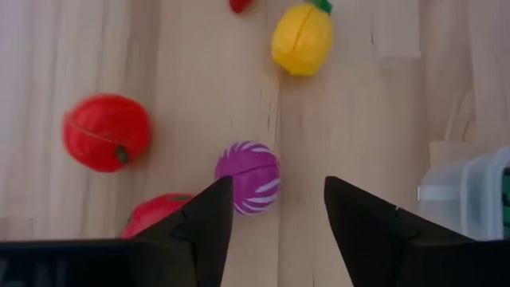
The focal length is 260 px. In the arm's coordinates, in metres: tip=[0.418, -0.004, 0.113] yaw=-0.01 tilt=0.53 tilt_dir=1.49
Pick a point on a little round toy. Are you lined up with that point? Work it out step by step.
Little round toy: pixel (248, 175)
Where the gripper would land: (268, 192)
Error right in the image ~ -0.013 m
Error up in the image ~ 0.012 m
Image right, in the arm's axes = (cos(yaw), sin(yaw)) = (cos(-0.01), sin(-0.01)) = (1.000, -0.010)
Image up, in the arm's axes = (-sin(yaw), cos(yaw)) = (0.010, 1.000)
Move = error right * image right + error up * image up = -0.013 * (1.000, -0.010) + 0.012 * (0.010, 1.000) = (-0.013, 0.012) m
Target = tip + move = (0.418, -0.004) + (-0.013, 0.012) = (0.405, 0.008) m
Length of the move = sqrt((-0.013)**2 + 0.012**2) = 0.018 m
Lined up (within 0.02 m)? 0.018 < 0.02, so yes
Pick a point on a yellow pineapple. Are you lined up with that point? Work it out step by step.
Yellow pineapple: pixel (303, 37)
Where the gripper would land: (268, 192)
Error right in the image ~ 0.028 m
Error up in the image ~ 0.113 m
Image right, in the arm's axes = (cos(yaw), sin(yaw)) = (cos(-0.01), sin(-0.01)) = (1.000, -0.010)
Image up, in the arm's axes = (-sin(yaw), cos(yaw)) = (0.010, 1.000)
Move = error right * image right + error up * image up = 0.028 * (1.000, -0.010) + 0.113 * (0.010, 1.000) = (0.029, 0.113) m
Target = tip + move = (0.418, -0.004) + (0.029, 0.113) = (0.447, 0.109) m
Length of the move = sqrt(0.029**2 + 0.113**2) = 0.117 m
Lined up (within 0.02 m)? 0.117 >= 0.02, so no
